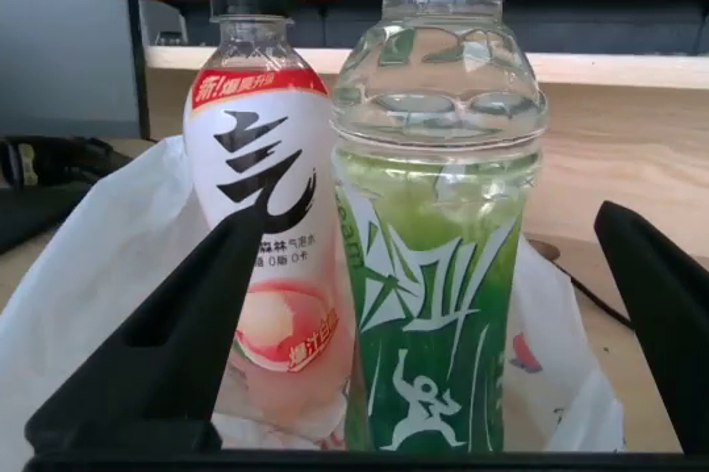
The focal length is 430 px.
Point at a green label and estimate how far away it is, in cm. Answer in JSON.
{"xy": [430, 259], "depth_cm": 12.4}
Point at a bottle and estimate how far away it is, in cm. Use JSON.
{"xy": [438, 101], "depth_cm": 11.0}
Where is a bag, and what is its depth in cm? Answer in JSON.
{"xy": [134, 228], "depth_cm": 22.8}
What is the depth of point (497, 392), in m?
0.170
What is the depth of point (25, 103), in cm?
37.8
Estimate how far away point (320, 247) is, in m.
0.195
